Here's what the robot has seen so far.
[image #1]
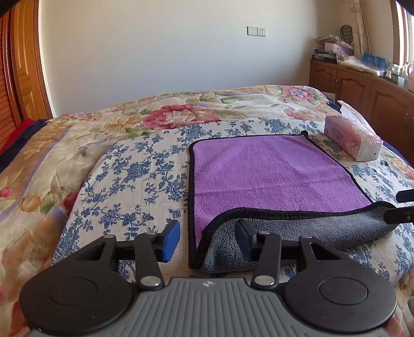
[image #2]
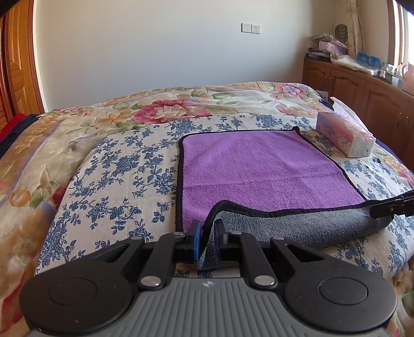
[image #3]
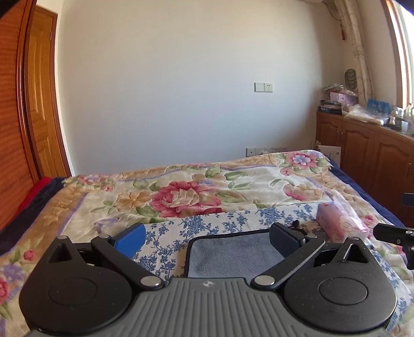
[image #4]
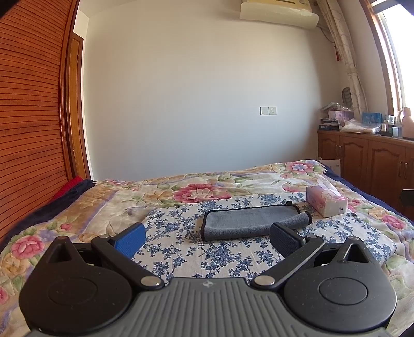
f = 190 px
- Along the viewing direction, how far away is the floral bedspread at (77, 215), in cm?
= 62.2
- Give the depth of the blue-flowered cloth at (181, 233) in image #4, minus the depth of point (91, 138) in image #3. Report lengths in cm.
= -102.8
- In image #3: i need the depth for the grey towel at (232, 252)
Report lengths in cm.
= 41.6
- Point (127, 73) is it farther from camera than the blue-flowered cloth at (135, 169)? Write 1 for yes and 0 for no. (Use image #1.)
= 1
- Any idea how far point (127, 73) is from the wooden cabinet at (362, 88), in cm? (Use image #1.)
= 184.4
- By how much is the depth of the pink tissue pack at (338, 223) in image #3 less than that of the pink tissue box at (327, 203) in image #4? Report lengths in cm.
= 10.3
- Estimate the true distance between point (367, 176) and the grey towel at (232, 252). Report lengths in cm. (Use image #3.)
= 132.0
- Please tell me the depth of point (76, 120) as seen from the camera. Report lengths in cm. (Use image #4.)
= 156.6
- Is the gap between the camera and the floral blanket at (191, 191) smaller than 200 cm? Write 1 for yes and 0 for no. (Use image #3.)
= 1
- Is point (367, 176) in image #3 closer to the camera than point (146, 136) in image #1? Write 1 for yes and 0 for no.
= 0
